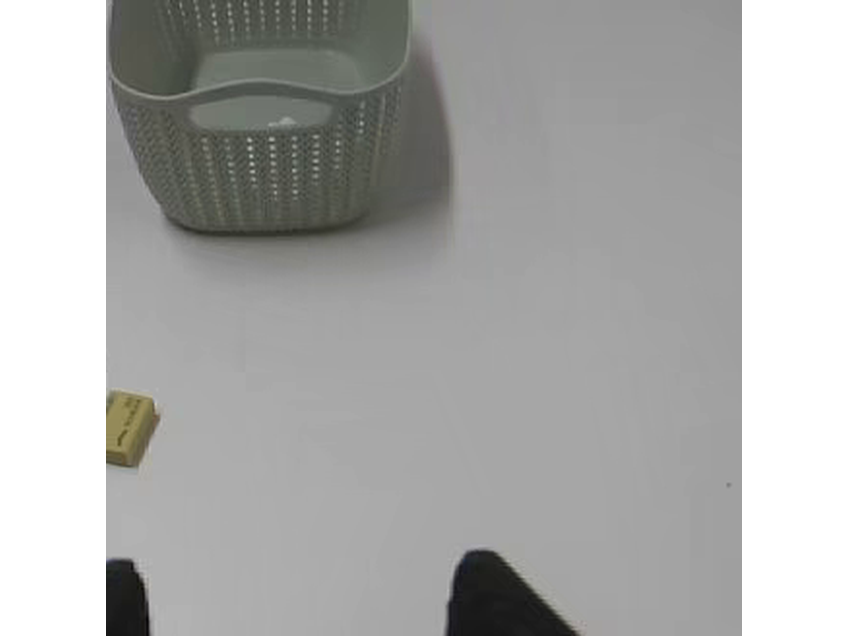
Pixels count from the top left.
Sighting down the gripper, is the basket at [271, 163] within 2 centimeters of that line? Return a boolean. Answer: true
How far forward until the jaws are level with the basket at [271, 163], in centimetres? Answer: 36.3
